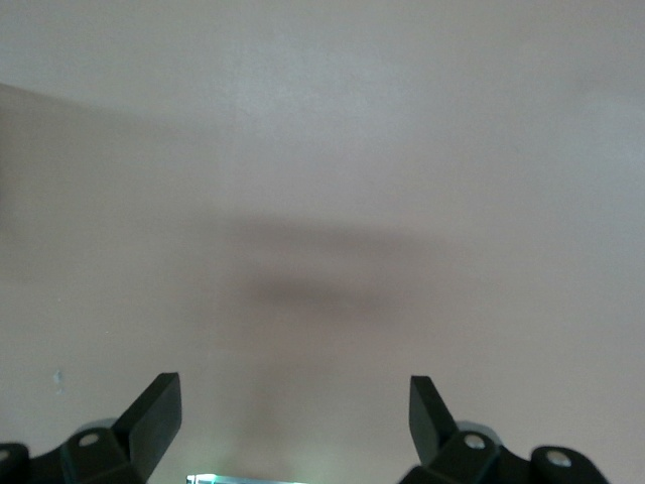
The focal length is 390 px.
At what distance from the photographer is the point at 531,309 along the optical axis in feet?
1.867

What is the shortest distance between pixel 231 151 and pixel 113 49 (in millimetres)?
184

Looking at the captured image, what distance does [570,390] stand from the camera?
1.982 ft

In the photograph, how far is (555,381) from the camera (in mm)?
599

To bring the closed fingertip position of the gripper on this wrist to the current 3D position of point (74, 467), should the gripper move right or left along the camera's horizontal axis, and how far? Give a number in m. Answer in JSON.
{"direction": "left", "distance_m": 0.054}

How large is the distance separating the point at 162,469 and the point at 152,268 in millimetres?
335

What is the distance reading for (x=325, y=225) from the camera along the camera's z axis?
53.0 centimetres

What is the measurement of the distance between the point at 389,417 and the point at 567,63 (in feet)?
1.819

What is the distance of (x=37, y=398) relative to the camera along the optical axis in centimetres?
58.0

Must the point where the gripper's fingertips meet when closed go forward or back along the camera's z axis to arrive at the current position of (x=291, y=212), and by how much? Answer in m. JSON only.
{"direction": "forward", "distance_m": 0.361}

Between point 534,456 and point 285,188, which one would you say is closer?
point 534,456

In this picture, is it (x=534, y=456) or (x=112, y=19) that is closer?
(x=534, y=456)

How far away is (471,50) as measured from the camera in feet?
1.586

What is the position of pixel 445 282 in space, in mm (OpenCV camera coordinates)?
(172, 56, 555)

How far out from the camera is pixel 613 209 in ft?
1.761

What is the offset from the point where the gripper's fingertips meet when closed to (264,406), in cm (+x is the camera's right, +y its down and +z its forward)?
(-8.2, 19.0, 43.1)

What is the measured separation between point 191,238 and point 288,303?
0.160 m

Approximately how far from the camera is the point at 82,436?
12.0 cm

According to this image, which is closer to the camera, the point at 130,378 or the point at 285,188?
the point at 285,188

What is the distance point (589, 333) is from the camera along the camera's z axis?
0.581 meters

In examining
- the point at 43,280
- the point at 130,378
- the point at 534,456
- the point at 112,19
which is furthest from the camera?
the point at 130,378

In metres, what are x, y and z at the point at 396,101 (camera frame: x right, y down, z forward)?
(0.091, -0.181, 0.495)

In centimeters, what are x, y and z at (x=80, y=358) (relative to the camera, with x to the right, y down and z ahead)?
(-36.0, 16.9, 56.7)

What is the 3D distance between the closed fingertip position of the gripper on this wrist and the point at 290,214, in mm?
377

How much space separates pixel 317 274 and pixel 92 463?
450 millimetres

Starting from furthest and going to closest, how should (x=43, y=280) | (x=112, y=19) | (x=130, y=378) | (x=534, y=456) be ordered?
1. (x=130, y=378)
2. (x=43, y=280)
3. (x=112, y=19)
4. (x=534, y=456)

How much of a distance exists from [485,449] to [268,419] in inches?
22.06
